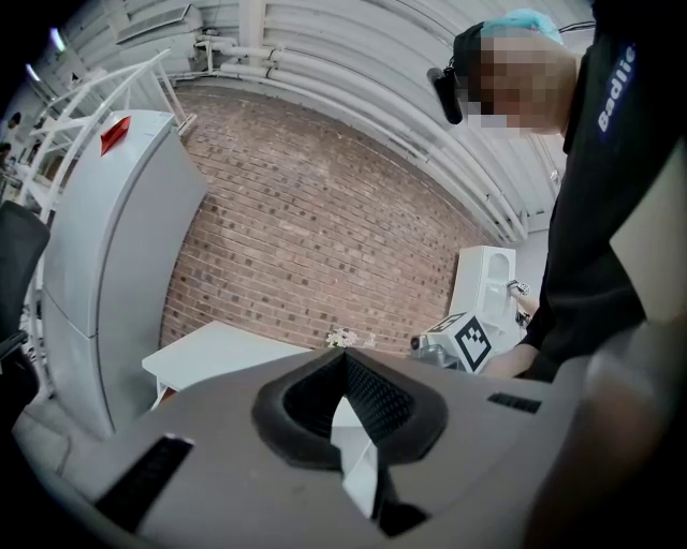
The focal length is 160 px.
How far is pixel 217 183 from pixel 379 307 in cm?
144.3

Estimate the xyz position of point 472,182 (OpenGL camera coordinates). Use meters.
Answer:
(1.428, 0.978, -1.367)

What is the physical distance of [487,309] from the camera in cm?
123.3

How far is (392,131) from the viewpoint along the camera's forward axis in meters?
1.164

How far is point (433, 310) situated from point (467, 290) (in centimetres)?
38.4

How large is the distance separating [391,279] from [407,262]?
22.3 centimetres

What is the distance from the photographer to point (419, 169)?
4.754ft

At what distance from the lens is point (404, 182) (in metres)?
1.352

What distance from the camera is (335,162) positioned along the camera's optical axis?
112.1 cm

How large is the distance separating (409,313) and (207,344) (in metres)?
1.370

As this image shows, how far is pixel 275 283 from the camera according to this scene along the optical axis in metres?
0.952

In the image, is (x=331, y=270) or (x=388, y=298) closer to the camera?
(x=331, y=270)

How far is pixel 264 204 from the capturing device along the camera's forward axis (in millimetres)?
941

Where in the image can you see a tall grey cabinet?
[108,269]

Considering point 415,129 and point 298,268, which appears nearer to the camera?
point 298,268

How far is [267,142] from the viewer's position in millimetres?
946

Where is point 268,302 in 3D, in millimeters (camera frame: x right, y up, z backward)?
(-455, -194, -933)

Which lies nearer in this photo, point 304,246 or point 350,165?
point 304,246
